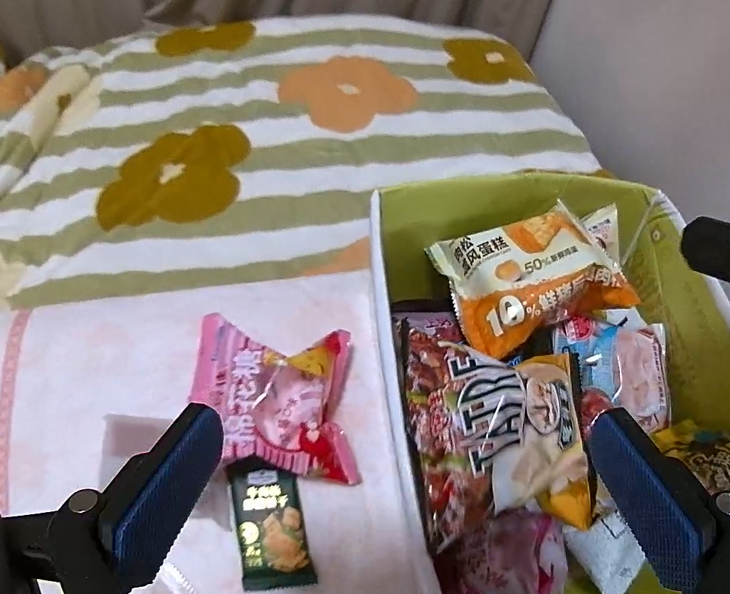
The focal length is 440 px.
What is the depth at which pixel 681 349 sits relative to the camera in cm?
27.4

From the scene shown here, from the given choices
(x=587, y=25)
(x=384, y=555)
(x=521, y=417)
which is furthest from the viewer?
(x=587, y=25)

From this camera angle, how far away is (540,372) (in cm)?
21.4

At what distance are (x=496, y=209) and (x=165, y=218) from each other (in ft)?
1.772

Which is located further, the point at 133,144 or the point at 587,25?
the point at 587,25

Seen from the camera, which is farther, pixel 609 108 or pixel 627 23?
pixel 609 108

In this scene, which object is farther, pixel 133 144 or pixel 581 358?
pixel 133 144

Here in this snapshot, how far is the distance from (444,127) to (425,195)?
24.27 inches

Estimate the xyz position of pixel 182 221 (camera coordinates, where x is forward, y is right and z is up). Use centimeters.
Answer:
(64.0, -28.9, 11.6)

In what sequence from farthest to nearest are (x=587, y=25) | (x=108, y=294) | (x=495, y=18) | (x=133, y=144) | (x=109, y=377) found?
1. (x=495, y=18)
2. (x=587, y=25)
3. (x=133, y=144)
4. (x=108, y=294)
5. (x=109, y=377)

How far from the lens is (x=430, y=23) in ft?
3.553

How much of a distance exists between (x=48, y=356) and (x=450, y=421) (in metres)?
0.346

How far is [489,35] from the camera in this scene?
1096mm

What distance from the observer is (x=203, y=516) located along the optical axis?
0.892 feet

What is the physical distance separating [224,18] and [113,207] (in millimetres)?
788

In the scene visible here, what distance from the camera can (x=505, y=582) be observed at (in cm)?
19.8

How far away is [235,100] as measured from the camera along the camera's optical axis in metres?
0.818

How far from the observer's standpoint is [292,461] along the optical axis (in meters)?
0.270

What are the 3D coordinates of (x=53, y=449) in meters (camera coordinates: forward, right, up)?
(0.276, -0.259, -0.125)

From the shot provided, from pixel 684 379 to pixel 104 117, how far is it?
1053mm

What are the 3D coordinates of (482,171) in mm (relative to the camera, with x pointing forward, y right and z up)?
(758, 212, 231)

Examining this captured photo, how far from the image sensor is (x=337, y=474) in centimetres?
28.5

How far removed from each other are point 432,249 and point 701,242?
0.198 metres
